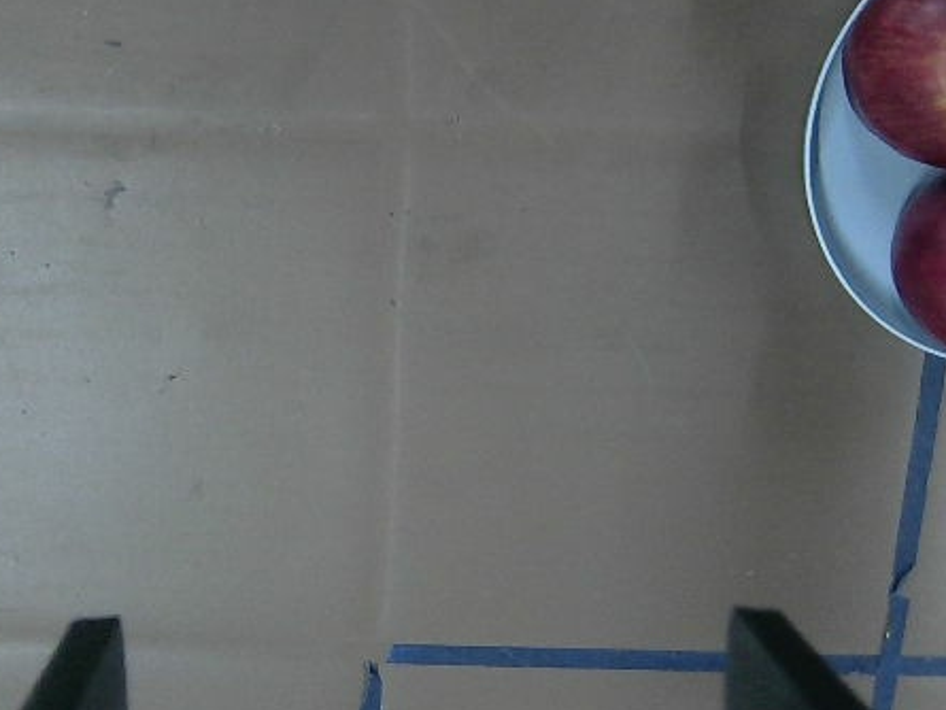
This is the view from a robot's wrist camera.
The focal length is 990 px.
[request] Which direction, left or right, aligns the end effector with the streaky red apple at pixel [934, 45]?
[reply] right
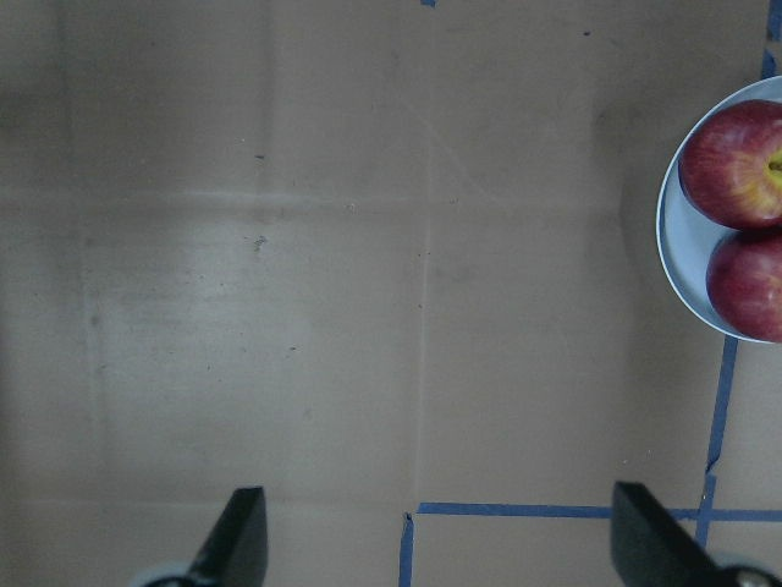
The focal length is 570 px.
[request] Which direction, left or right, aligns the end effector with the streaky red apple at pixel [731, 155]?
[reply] right
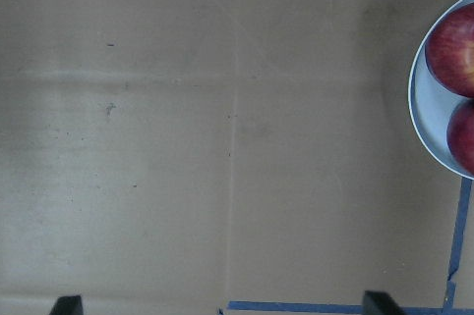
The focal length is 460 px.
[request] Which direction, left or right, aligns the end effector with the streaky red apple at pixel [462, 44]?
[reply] right
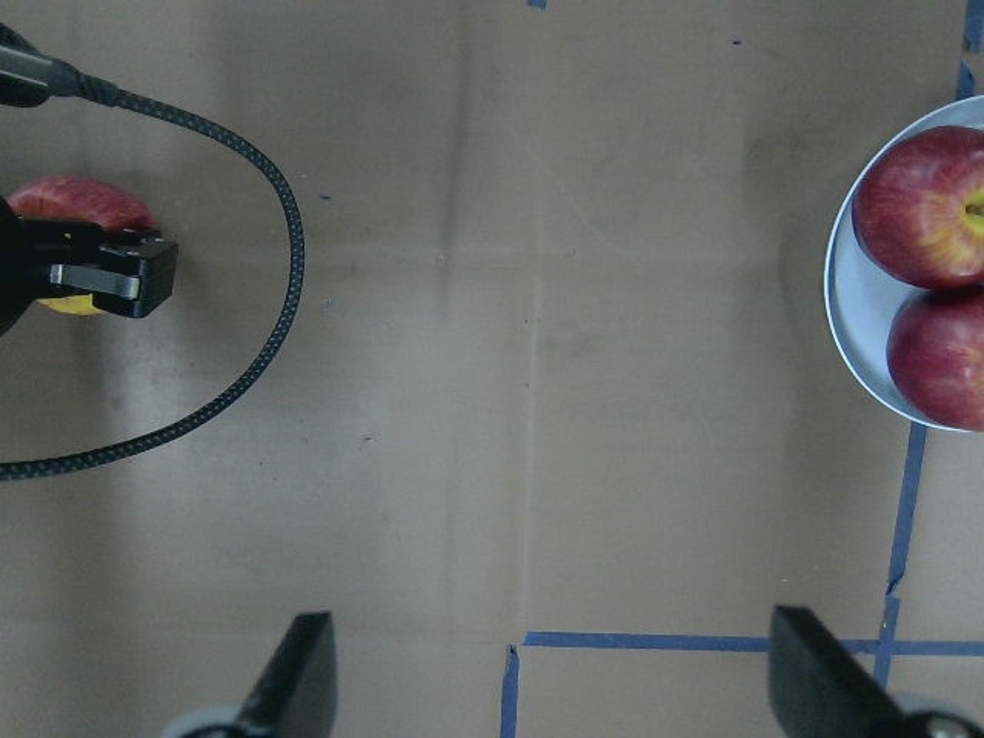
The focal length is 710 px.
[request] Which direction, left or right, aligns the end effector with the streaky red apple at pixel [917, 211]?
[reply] right
